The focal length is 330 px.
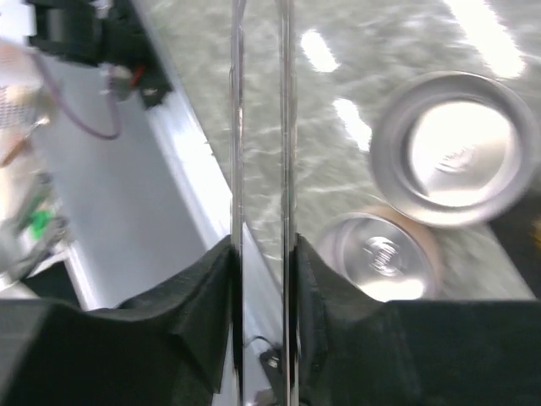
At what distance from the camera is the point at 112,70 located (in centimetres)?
57.3

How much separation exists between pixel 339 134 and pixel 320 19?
0.414 feet

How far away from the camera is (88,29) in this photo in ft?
1.415

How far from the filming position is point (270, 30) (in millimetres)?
393

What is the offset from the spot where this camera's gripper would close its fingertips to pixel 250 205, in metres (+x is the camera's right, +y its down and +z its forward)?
(-0.030, -0.013, 0.301)

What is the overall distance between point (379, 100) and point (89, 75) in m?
0.577

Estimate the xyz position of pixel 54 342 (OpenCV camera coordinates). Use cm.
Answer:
(-2.2, 1.4, 3.2)

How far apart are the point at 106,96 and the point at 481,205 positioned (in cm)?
63.0

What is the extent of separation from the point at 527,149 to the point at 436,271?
0.121 meters

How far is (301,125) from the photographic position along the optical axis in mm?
388

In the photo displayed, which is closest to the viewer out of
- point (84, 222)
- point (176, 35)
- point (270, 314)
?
point (270, 314)

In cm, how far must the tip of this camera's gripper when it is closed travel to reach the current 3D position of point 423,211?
18.2

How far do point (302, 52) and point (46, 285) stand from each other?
3.362ft

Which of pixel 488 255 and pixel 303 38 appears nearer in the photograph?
pixel 488 255

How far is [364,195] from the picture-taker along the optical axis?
13.98 inches

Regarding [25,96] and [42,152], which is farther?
[42,152]

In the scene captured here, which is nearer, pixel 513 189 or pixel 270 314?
pixel 513 189

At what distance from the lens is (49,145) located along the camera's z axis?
785 mm

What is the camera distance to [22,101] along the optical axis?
0.754 m

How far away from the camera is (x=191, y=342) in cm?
6.6

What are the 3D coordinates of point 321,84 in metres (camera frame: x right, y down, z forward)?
(0.050, -0.129, 0.366)

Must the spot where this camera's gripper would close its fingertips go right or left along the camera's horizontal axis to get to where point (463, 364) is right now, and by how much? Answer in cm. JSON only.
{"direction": "right", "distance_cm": 2.2}

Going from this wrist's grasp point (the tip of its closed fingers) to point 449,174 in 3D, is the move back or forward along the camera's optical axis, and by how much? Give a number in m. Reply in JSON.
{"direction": "forward", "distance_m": 0.147}

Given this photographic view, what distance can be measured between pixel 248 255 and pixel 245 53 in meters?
0.266

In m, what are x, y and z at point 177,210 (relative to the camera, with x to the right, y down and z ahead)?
(-0.162, 0.015, 0.538)

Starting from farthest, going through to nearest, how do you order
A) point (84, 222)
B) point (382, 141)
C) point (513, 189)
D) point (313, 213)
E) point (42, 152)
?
point (42, 152)
point (84, 222)
point (313, 213)
point (382, 141)
point (513, 189)

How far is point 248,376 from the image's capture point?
19.51 inches
